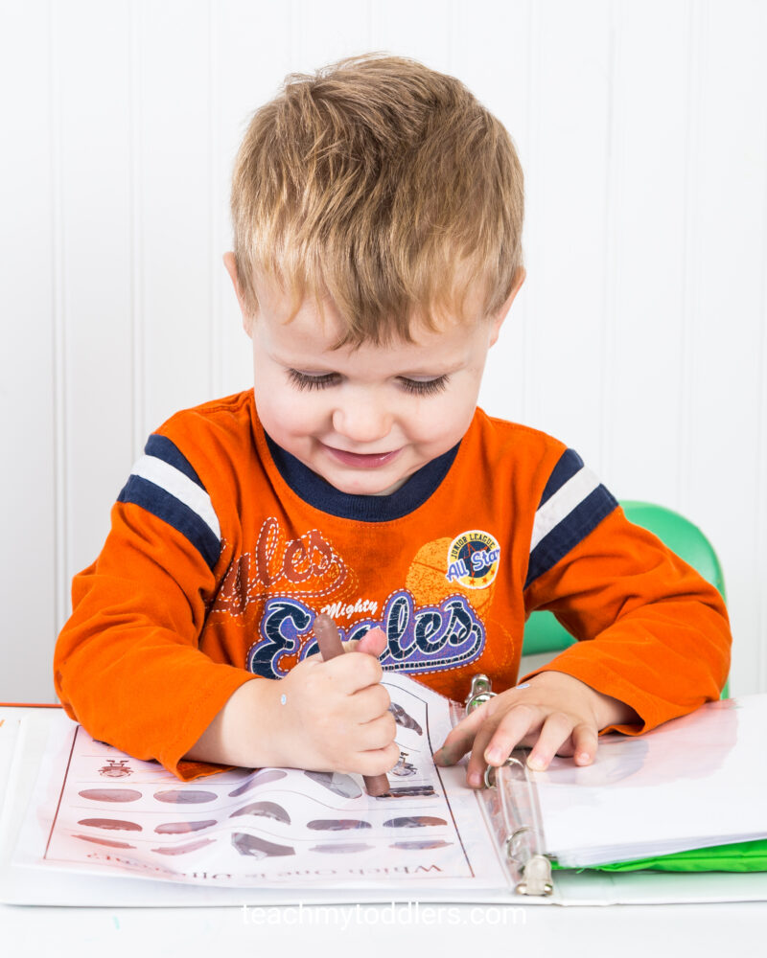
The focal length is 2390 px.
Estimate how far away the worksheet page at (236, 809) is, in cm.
100.1
